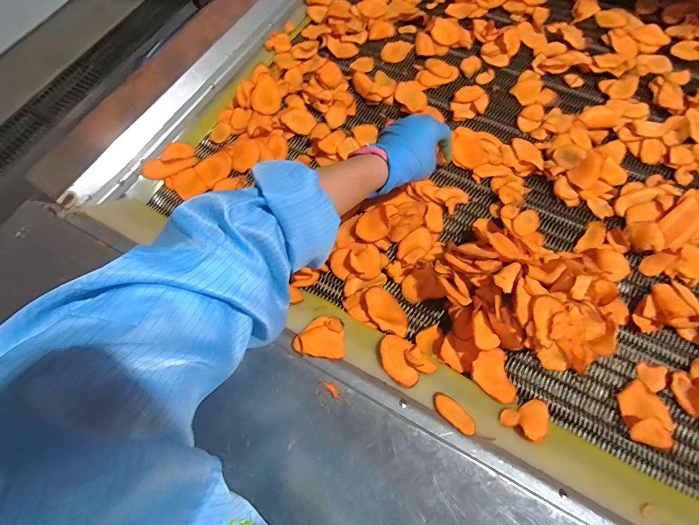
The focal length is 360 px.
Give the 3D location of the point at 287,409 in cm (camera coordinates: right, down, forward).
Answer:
(-6.3, 14.8, 36.6)

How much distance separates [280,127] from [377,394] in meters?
0.408

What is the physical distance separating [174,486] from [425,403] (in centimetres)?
25.0

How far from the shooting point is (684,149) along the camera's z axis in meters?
0.502

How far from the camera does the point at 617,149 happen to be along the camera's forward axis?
501 mm

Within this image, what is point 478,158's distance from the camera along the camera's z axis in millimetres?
508

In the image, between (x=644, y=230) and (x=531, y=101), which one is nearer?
(x=644, y=230)

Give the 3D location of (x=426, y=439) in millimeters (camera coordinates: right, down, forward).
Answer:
(75, 171, 347)

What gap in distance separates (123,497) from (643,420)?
46.8cm

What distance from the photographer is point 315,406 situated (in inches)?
14.31

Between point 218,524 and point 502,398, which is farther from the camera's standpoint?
point 502,398

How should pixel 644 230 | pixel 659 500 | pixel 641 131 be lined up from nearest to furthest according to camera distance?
pixel 659 500 < pixel 644 230 < pixel 641 131

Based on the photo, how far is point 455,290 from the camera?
0.413 meters

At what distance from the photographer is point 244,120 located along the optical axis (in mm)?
561

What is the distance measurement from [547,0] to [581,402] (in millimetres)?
690

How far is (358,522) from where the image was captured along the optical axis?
0.326 m

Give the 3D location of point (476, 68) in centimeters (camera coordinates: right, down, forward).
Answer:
(21.0, -32.1, 58.2)

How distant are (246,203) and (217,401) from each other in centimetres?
20.9

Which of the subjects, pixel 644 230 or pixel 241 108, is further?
pixel 241 108

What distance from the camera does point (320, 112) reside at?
559 mm

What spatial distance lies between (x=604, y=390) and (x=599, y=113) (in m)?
0.389

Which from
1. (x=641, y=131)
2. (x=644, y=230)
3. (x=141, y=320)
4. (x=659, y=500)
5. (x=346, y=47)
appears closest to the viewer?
(x=141, y=320)

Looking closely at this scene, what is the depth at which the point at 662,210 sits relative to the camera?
18.09 inches
